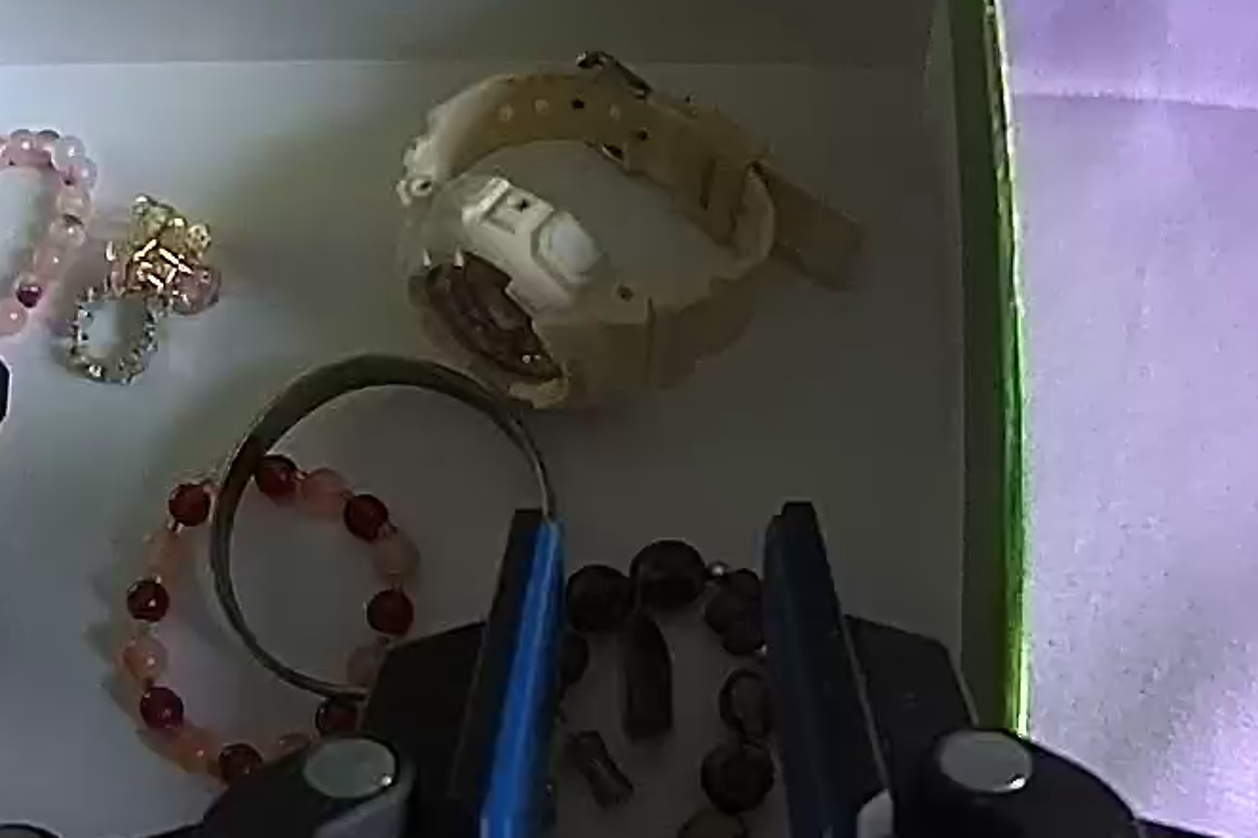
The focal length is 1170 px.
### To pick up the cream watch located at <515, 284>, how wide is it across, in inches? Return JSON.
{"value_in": 2.6}

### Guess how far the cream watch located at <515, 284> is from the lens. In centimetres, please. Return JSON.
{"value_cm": 17.6}

